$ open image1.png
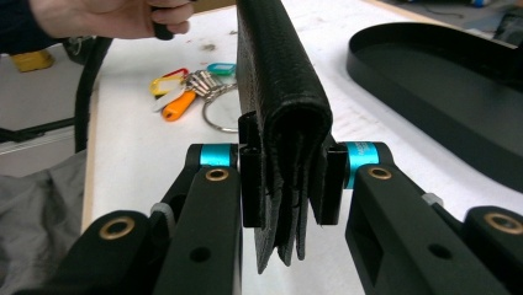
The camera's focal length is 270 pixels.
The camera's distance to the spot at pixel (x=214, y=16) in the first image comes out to 54.4 cm.
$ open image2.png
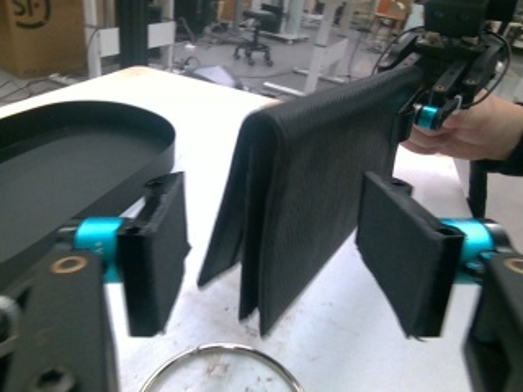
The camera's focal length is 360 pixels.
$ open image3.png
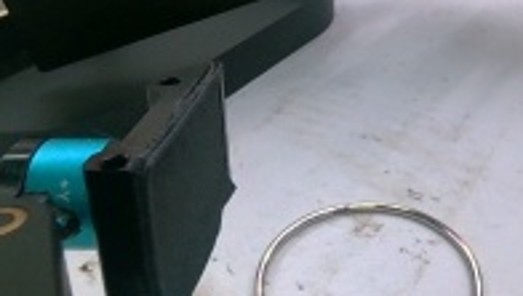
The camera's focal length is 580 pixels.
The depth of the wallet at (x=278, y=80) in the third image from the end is 8.5 cm.
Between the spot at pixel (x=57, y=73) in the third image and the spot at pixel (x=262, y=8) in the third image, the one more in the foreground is the spot at pixel (x=57, y=73) in the third image.
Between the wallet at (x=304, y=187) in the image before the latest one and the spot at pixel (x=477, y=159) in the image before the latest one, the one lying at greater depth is the spot at pixel (x=477, y=159) in the image before the latest one.
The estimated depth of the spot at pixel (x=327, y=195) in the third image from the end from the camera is 8.7 cm.
